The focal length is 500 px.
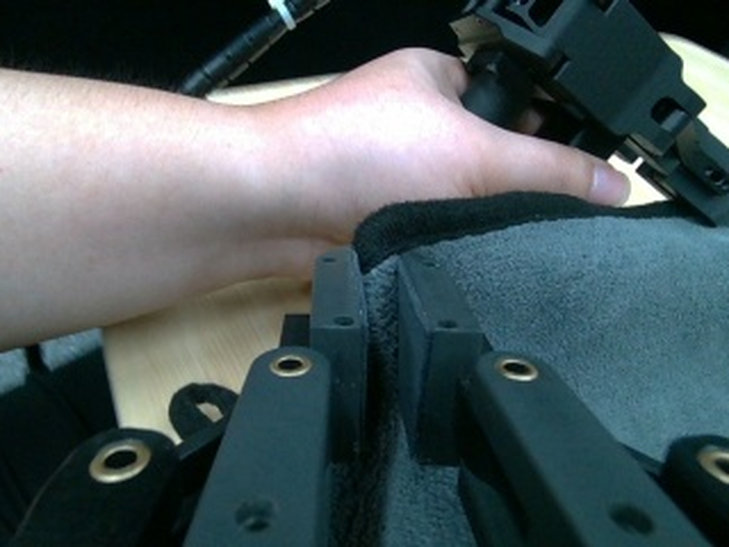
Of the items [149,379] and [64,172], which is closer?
[64,172]

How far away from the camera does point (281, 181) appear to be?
155 millimetres

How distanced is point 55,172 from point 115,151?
17 mm

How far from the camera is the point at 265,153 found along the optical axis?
0.154 m

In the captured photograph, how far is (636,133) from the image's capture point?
0.163m

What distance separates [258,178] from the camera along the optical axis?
15.4 centimetres

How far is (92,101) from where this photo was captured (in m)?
0.144

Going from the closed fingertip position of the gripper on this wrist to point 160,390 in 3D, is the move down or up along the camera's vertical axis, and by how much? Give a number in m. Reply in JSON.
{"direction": "down", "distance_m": 0.040}

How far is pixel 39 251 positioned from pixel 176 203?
0.041 m

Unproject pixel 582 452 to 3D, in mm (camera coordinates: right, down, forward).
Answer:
(24, 20, 56)

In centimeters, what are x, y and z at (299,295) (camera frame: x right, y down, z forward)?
(-3.1, 1.0, 23.2)

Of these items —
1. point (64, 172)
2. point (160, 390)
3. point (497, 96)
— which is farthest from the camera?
point (160, 390)

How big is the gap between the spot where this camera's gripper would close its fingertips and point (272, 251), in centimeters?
6.9

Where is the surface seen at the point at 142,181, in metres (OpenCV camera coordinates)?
(-0.066, -0.028, 0.144)

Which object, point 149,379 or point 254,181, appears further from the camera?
point 149,379

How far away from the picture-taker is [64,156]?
136 millimetres

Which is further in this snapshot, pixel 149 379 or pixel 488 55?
pixel 149 379

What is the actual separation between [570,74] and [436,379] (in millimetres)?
120

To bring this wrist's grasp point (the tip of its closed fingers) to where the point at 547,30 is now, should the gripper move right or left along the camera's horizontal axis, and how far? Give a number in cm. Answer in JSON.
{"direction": "right", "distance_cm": 5.3}

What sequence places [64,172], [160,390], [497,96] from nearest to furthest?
1. [64,172]
2. [497,96]
3. [160,390]

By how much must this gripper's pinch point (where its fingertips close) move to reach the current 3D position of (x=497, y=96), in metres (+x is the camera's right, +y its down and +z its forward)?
(0.042, -0.065, 0.055)

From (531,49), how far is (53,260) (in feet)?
0.516

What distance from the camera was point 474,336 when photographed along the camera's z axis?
7.7 cm

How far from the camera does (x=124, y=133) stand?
0.468 feet

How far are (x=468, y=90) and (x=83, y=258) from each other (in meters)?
0.137

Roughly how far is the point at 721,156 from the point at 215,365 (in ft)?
0.661

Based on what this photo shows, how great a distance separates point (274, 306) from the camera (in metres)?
0.226
